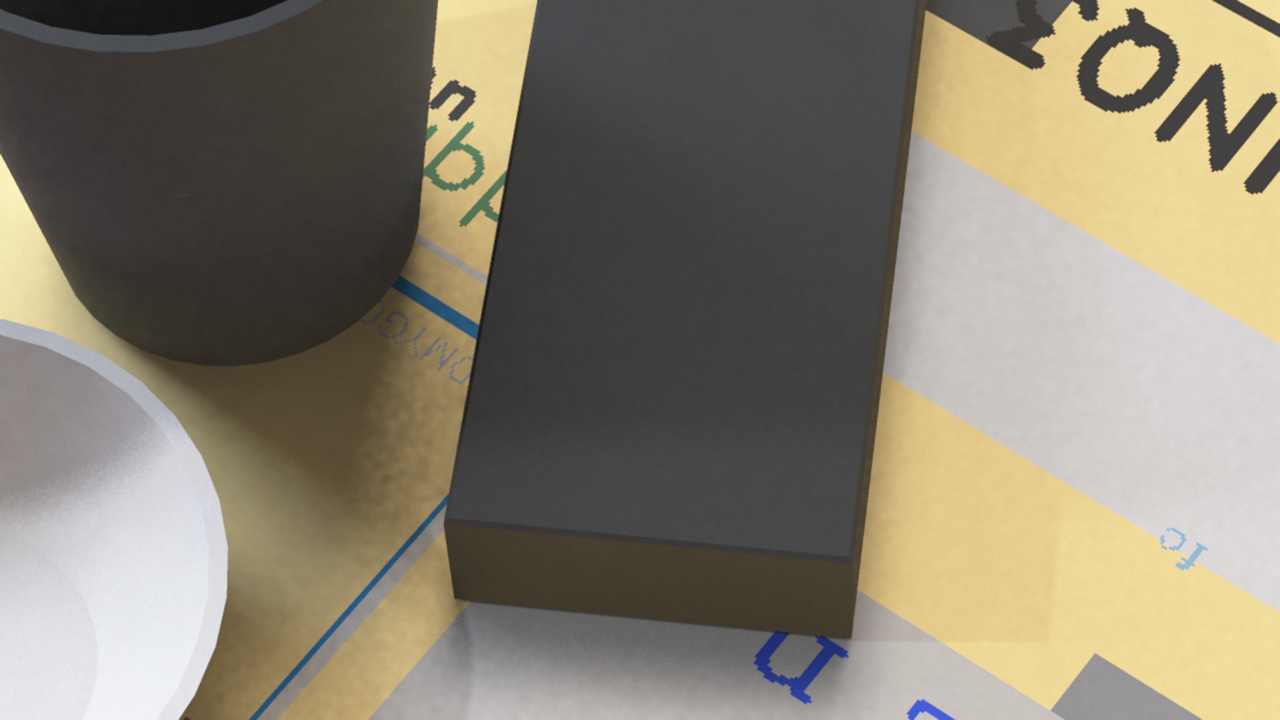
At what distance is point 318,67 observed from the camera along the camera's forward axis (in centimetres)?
63.3

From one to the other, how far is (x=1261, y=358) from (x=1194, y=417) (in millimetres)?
17

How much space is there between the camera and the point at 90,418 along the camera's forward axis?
0.681 meters

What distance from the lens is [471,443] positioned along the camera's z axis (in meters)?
0.672

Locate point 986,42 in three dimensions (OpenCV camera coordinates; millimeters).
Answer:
(62, -56, 743)

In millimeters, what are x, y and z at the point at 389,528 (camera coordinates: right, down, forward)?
(-42, 28, 694)

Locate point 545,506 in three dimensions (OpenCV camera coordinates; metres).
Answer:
(-0.015, 0.023, 0.665)

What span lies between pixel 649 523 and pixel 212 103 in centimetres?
9.8

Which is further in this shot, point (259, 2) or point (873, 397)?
point (259, 2)

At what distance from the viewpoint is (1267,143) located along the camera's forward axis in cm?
73.0

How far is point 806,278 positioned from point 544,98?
0.057 m

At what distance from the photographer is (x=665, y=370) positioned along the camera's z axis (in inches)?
26.69

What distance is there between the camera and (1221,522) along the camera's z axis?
27.16 inches

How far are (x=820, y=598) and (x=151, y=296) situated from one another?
0.399 ft

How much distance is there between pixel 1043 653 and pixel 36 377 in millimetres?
170

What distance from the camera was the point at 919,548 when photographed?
2.260ft

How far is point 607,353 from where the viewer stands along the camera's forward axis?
26.77 inches

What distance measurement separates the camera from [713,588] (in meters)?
0.671

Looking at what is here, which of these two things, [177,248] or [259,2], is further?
[259,2]

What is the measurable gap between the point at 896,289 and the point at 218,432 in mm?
118
